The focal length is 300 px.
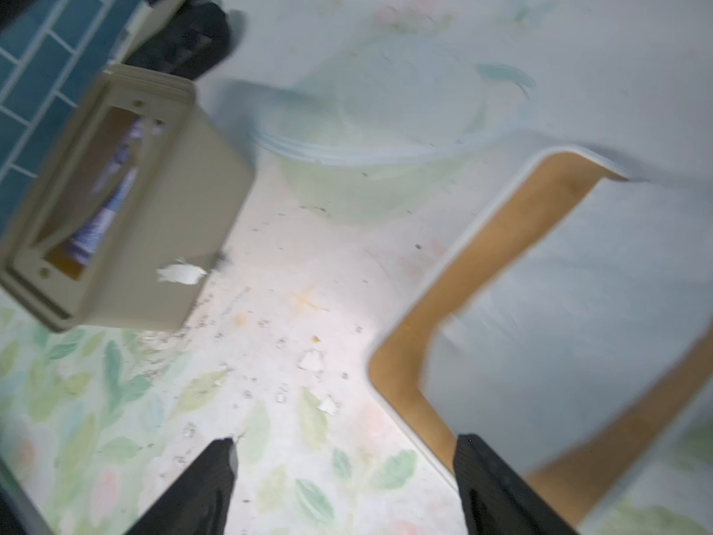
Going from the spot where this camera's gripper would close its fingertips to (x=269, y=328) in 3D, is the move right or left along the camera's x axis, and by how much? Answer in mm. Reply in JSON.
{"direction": "left", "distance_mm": 72}

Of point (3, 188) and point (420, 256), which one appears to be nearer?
point (420, 256)

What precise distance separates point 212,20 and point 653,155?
44.3 cm

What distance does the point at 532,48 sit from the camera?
283mm

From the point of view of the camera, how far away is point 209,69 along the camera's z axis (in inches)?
14.69

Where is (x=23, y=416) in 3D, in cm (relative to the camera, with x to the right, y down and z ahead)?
(-36.5, 15.1, 29.8)

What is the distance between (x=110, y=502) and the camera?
25.0cm

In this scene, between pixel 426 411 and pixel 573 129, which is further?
pixel 573 129

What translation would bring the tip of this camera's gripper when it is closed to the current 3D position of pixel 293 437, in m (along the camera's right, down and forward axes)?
(-0.044, 0.073, 0.139)

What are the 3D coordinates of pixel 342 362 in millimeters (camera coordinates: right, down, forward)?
(-12, 71, 240)

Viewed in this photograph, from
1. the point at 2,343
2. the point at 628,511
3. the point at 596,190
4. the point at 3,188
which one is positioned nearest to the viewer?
the point at 596,190

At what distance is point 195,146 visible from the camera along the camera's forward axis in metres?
0.239

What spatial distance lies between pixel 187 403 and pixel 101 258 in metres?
0.137

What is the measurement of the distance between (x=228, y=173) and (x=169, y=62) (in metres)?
0.193

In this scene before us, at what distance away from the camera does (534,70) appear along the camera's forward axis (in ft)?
0.906

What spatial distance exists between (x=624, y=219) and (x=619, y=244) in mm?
12

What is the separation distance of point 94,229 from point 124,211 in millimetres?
54

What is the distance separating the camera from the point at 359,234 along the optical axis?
10.57 inches

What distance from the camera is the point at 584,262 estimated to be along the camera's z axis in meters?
0.146

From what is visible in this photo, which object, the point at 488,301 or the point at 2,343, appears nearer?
the point at 488,301

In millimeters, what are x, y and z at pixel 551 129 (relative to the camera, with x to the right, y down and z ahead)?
(156, -103, 258)

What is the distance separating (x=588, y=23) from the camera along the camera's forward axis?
27.8 cm

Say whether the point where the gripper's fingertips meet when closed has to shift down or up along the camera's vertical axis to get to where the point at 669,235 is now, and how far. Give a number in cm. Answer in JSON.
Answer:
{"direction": "up", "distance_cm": 6.5}

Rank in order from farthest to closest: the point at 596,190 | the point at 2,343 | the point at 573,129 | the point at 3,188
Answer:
the point at 3,188, the point at 2,343, the point at 573,129, the point at 596,190

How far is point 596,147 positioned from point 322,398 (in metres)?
0.279

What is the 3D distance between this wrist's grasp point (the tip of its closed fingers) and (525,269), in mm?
121

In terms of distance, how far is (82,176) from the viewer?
243 mm
